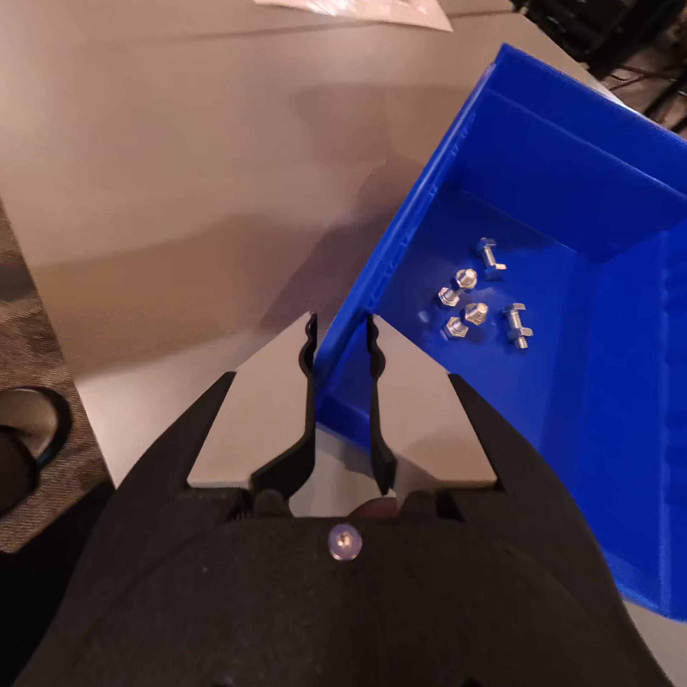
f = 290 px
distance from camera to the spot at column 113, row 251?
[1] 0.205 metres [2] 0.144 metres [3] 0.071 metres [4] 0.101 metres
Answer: [1] 0.205 metres
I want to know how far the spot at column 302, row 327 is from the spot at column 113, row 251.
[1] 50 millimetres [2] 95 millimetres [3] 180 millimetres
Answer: [3] 180 millimetres
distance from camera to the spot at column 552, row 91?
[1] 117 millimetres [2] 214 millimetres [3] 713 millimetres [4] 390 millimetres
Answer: [2] 214 millimetres
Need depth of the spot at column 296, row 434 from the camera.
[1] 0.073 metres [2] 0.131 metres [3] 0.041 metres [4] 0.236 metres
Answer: [1] 0.073 metres
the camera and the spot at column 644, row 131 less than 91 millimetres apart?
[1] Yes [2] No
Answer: [2] No
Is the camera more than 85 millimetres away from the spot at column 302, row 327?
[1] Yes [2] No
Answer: [1] Yes
